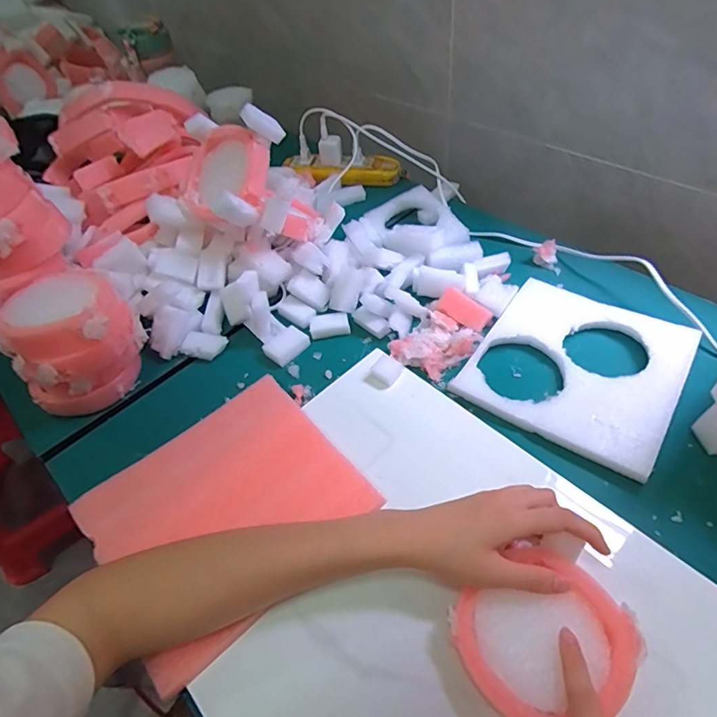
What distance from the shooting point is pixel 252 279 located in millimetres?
519

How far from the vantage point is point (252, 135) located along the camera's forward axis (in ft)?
1.65

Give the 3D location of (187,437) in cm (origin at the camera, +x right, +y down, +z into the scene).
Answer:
(-15.3, 7.1, 42.7)

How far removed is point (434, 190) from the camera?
2.180ft

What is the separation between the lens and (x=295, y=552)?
0.31 meters

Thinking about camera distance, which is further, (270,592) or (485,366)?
(485,366)

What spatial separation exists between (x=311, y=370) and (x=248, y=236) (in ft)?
0.62

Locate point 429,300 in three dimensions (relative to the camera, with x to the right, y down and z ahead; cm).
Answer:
(8.1, -6.6, 53.6)

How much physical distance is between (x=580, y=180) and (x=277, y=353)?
498mm

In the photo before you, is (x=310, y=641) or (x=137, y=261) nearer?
(x=310, y=641)

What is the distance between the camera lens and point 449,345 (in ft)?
1.56

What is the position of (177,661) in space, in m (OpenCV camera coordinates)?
(-0.119, 0.201, 0.313)

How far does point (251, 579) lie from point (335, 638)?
7.9cm

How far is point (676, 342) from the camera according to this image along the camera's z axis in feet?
1.47

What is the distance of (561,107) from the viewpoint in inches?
24.86

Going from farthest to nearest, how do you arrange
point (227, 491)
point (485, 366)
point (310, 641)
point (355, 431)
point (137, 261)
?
point (137, 261), point (485, 366), point (355, 431), point (227, 491), point (310, 641)

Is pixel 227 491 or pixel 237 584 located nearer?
pixel 237 584

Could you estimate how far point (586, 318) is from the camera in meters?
0.48

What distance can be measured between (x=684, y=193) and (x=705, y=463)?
1.203 ft

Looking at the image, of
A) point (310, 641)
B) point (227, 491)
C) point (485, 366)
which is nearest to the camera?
point (310, 641)

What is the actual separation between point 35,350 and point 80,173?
11.93 inches

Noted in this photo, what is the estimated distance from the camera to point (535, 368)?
18.35 inches

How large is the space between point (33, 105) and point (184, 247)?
1.721 ft
